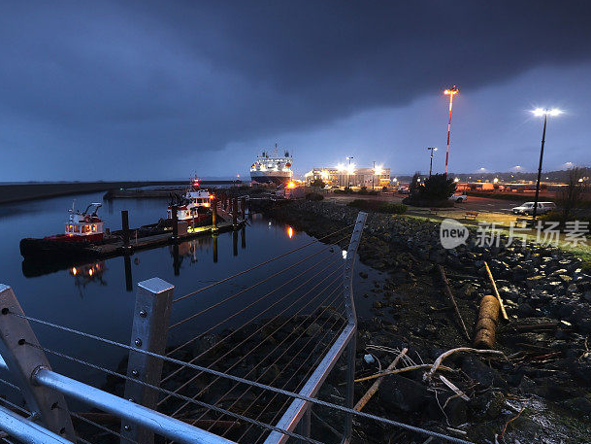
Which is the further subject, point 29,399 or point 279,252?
point 279,252

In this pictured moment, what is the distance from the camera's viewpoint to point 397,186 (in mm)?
80604

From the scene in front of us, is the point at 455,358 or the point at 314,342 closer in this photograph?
the point at 455,358

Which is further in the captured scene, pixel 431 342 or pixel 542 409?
pixel 431 342

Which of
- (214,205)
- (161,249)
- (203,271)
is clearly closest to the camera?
(203,271)

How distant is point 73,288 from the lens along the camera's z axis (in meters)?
17.7

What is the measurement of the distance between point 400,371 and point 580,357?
402 cm

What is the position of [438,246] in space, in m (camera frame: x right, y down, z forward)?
(7.36, 1.32, 18.53)

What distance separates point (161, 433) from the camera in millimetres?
1188

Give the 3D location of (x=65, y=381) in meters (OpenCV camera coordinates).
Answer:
(-1.07, 0.74, 1.47)

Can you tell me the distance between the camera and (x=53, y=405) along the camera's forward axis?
5.23ft

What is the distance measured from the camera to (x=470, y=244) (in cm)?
1757

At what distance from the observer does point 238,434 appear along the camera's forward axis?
5635 millimetres

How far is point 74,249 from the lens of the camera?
70.6 ft

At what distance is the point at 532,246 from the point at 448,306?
20.0ft

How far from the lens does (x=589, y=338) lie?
8.75 m

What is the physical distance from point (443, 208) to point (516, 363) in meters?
24.9

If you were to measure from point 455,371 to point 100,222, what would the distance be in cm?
2457

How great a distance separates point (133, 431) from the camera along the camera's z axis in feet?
6.46

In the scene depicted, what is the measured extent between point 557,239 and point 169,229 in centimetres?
2660

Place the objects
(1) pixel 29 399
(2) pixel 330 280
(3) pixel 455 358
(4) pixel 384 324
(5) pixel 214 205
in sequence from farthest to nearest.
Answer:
1. (5) pixel 214 205
2. (2) pixel 330 280
3. (4) pixel 384 324
4. (3) pixel 455 358
5. (1) pixel 29 399

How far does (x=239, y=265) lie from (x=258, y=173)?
5834cm

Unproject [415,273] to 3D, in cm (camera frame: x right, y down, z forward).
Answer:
(565, 249, 1675)
